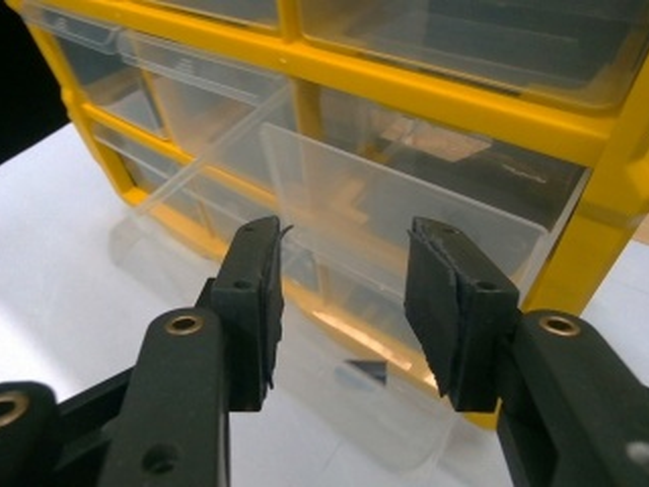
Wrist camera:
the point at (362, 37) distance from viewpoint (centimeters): 15.4
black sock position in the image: black sock not found
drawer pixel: (357, 214)
